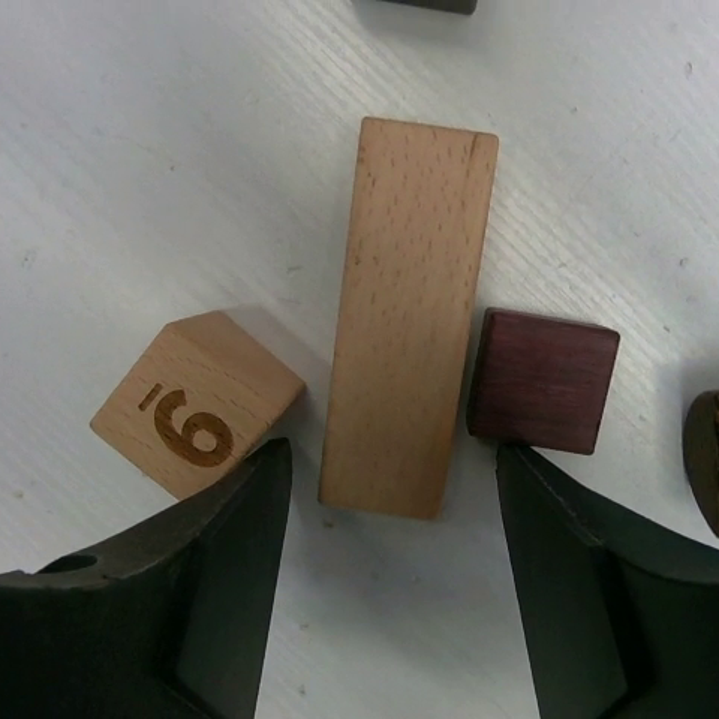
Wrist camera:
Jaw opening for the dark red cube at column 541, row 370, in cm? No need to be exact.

3 centimeters

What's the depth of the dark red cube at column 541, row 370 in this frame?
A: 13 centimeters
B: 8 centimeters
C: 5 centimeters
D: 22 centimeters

A

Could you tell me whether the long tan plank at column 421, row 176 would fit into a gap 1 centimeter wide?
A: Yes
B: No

B

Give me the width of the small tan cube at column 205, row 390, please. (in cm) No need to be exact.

4 centimeters

